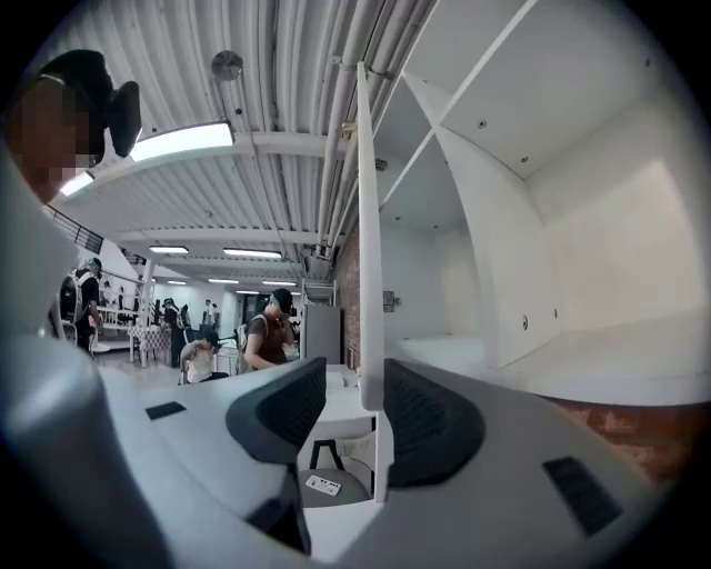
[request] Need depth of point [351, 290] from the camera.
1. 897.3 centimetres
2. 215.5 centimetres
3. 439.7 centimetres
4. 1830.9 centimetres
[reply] 2
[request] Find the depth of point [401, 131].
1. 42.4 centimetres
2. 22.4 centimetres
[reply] 1
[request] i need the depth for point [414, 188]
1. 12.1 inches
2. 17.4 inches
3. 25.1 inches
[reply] 1
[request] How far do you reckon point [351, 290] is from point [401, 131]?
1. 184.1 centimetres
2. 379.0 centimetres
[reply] 1
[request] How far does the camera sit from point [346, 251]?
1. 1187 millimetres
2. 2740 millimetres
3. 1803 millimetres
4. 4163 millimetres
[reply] 2
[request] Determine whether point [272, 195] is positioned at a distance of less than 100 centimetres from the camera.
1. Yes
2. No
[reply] 2
